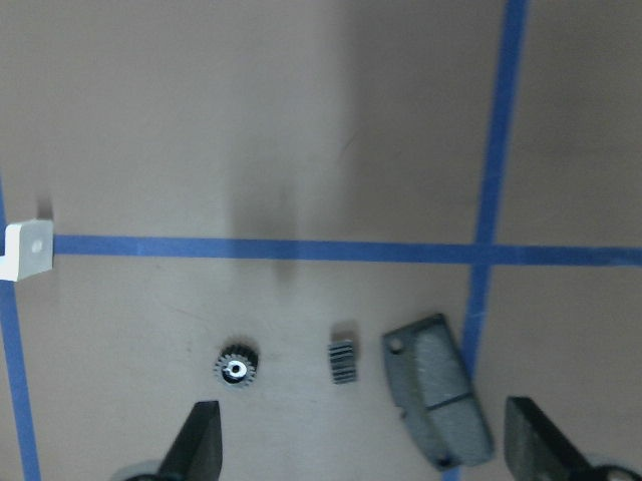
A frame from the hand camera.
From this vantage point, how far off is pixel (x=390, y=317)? 28.3cm
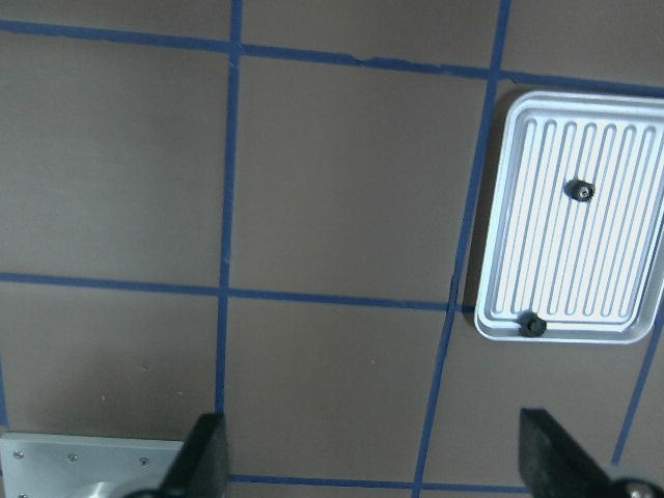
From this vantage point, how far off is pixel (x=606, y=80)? 45.5cm
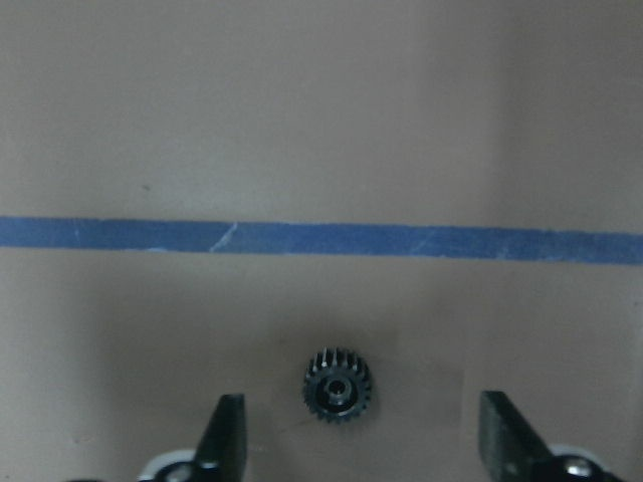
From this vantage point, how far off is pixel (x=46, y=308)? 15.5cm
